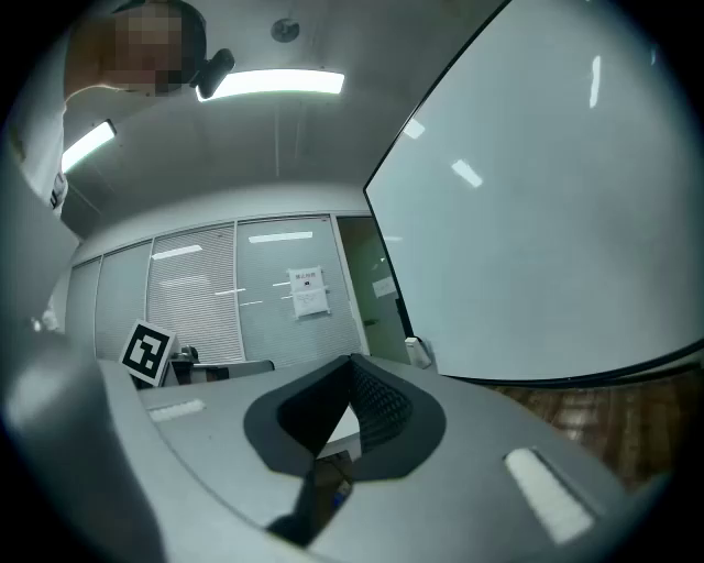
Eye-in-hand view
Estimate depth: the box located at (418, 351).
52.0 centimetres
is point (382, 219) closer than 100 centimetres to the camera
yep
In this picture, how far from the camera is point (468, 364)?
41.3 centimetres
From this vantage point, how far off is point (450, 350)?
47.0 centimetres
Can you estimate how far the box located at (418, 351) is from point (257, 214)?
195.0 centimetres
